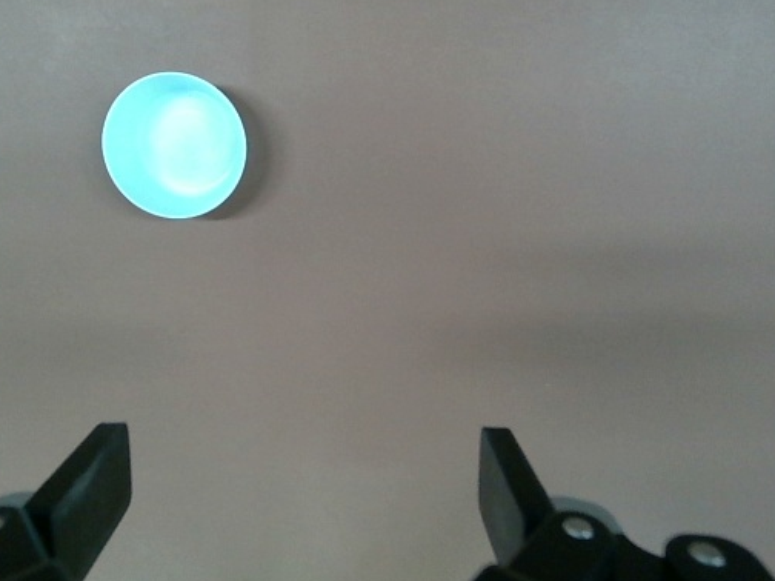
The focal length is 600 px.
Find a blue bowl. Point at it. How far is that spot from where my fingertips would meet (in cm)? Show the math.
Where the fingertips would meet: at (310, 440), depth ≈ 16.4 cm
Blue bowl: at (177, 145), depth ≈ 52.4 cm
Forward = object depth - fingertip depth = 52.4 - 16.4 = 36.0 cm
Right of the fingertips ≈ -14.1 cm
Down from the fingertips ≈ -12.9 cm
Distance = √(forward² + right² + down²) = √(36.0² + (-14.1)² + (-12.9)²) = 40.8 cm
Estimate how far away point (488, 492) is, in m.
0.140
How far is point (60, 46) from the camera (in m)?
0.515
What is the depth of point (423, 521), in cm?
58.5
